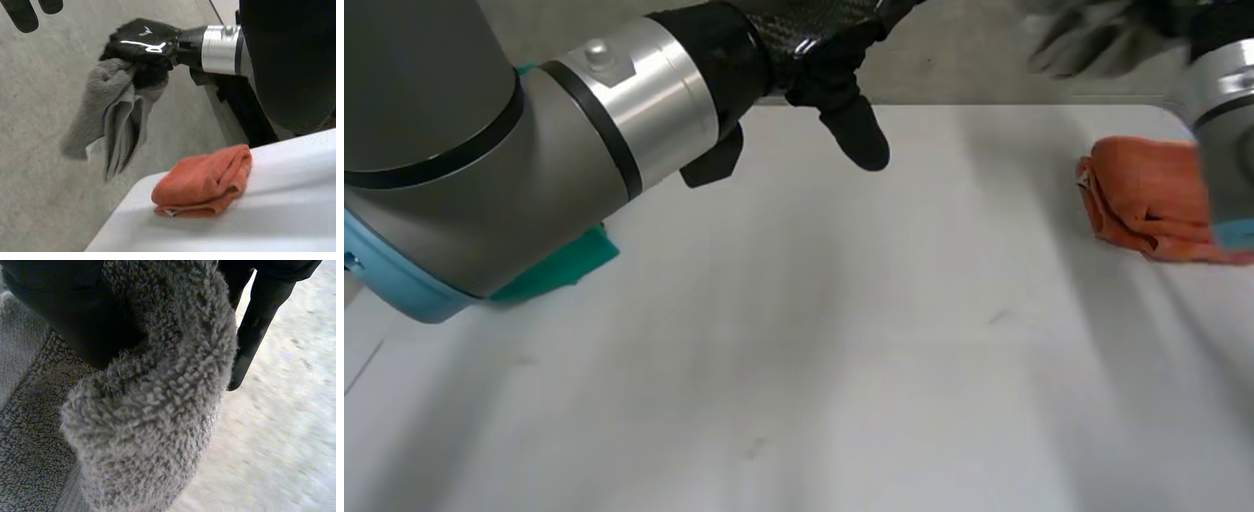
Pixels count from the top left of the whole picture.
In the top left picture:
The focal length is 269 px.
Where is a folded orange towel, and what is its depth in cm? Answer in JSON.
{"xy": [205, 183], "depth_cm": 54.7}
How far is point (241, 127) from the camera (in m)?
1.890
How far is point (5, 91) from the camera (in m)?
0.707
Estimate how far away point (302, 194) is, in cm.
47.3
